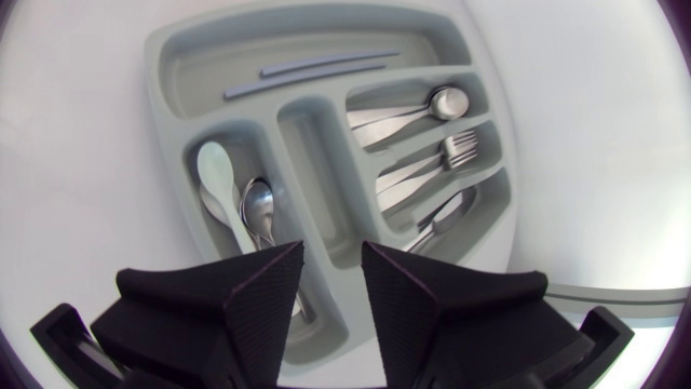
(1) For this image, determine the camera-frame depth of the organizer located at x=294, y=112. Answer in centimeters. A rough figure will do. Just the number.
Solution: 17
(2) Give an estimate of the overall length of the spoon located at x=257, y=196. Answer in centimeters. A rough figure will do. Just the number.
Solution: 4
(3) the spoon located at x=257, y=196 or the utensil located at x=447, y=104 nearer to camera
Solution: spoon
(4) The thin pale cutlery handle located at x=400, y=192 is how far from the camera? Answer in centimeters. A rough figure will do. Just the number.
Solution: 24
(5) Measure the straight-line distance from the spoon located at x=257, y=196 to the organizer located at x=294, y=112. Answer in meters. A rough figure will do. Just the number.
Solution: 0.07
